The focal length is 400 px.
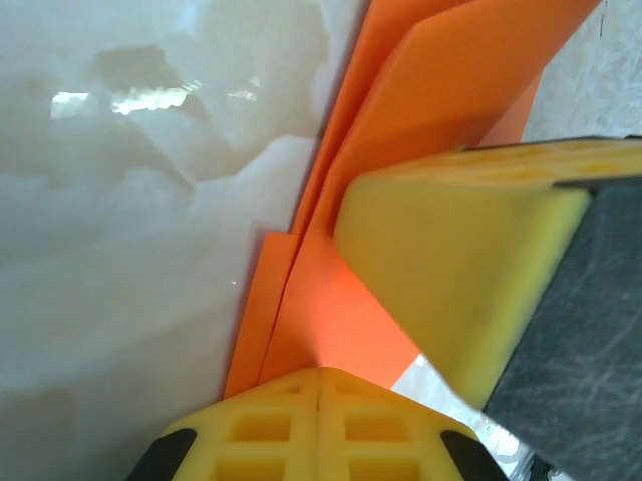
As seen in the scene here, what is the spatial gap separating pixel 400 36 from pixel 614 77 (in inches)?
7.47

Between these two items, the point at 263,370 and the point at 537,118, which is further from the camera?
the point at 537,118

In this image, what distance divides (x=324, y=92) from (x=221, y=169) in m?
0.025

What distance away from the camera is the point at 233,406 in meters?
0.071

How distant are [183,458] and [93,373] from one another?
0.018 m

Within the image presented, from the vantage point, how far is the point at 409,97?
2.95 inches

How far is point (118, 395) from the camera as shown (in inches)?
2.41

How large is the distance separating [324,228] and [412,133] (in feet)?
0.086

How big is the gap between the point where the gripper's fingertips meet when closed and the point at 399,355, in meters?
0.035

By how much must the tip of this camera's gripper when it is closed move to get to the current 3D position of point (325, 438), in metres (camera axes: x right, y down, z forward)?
(0.001, -0.004, -0.033)

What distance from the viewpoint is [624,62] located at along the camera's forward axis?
0.669ft

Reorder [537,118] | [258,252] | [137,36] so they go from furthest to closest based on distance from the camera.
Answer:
1. [537,118]
2. [258,252]
3. [137,36]

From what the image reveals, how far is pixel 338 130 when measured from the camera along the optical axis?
7.6cm

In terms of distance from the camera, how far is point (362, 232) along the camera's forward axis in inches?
2.75

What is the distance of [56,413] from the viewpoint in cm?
5.5

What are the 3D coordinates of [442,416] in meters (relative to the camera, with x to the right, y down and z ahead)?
(0.022, 0.030, 0.068)

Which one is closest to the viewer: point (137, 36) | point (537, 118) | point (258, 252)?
point (137, 36)

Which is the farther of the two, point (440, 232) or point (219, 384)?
point (219, 384)

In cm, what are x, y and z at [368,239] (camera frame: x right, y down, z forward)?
(0.9, -0.1, 6.8)

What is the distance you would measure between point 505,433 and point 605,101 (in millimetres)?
197

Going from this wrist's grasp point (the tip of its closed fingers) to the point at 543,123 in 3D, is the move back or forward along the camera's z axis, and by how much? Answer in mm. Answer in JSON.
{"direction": "forward", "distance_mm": 57}

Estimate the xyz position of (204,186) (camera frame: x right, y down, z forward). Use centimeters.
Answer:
(-1.7, -0.9, 6.1)

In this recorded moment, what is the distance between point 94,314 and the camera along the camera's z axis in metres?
0.055

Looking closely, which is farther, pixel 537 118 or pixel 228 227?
pixel 537 118

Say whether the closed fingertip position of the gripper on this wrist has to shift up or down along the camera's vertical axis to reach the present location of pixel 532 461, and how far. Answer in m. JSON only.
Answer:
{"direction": "down", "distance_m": 0.153}

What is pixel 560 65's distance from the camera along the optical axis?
0.148 m

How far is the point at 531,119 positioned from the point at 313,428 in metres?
0.133
